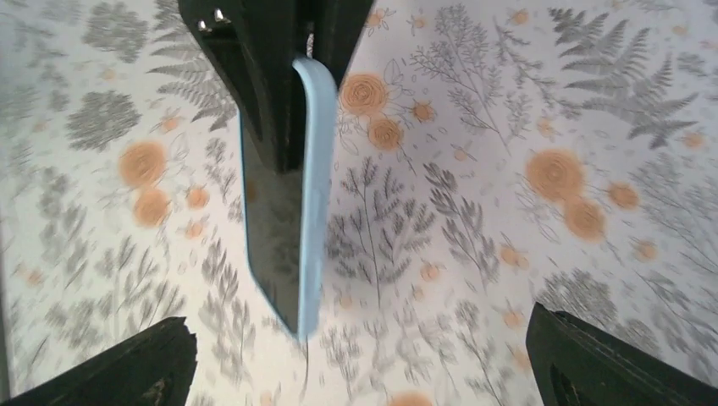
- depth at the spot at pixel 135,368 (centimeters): 7.3
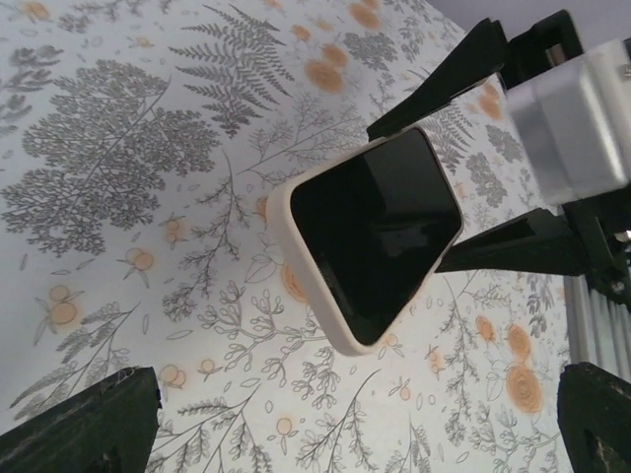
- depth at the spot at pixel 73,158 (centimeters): 26.4
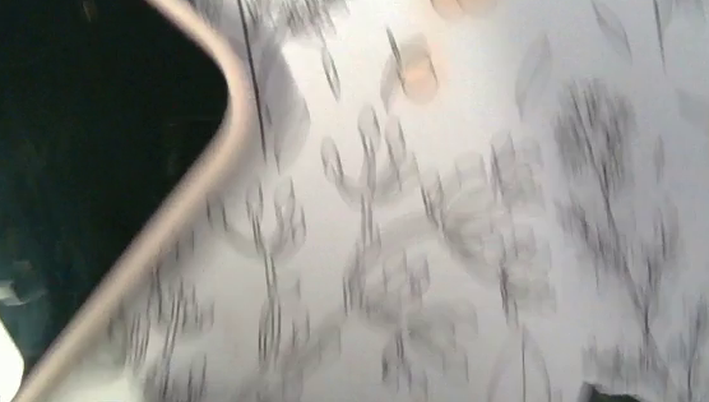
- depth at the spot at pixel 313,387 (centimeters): 10.6
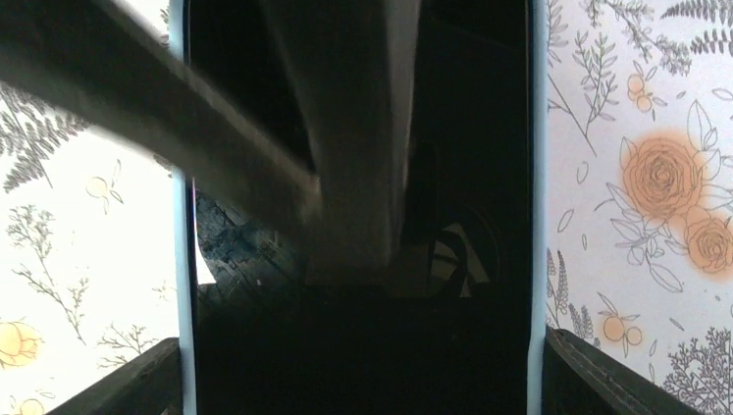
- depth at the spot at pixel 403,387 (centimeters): 8.5
